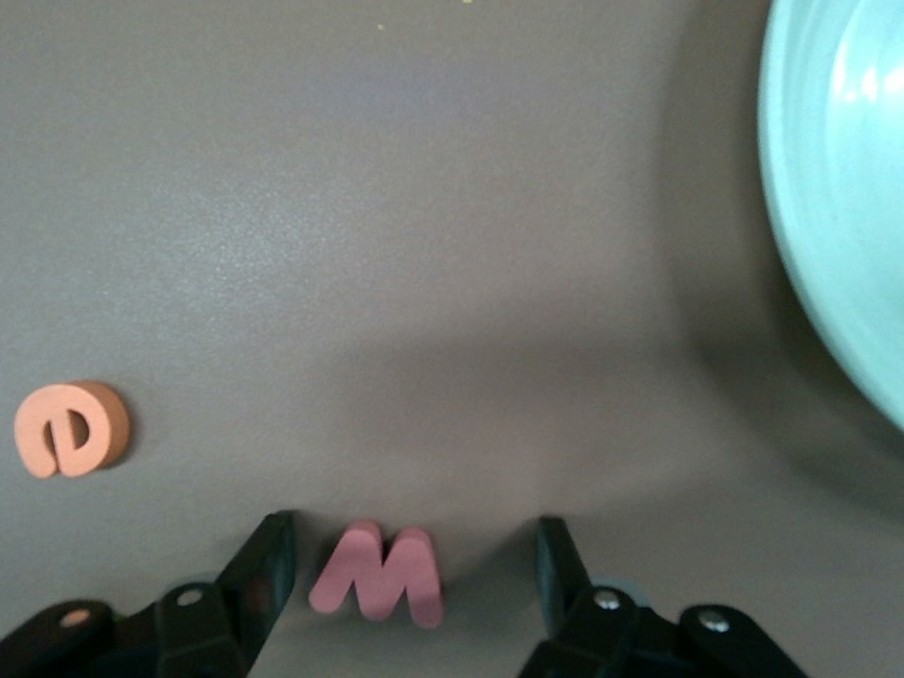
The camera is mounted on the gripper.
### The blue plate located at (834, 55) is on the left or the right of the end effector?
right

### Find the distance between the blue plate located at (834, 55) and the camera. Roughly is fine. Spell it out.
thirteen centimetres

